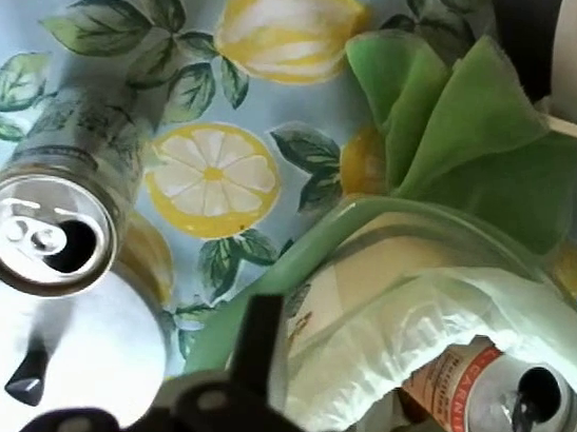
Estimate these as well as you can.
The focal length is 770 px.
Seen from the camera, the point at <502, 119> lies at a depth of 406 mm.
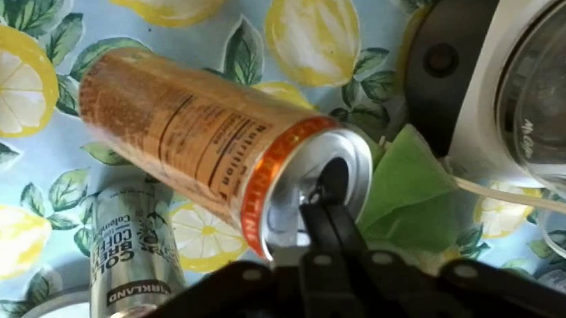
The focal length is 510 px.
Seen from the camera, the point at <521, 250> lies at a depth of 546 mm.
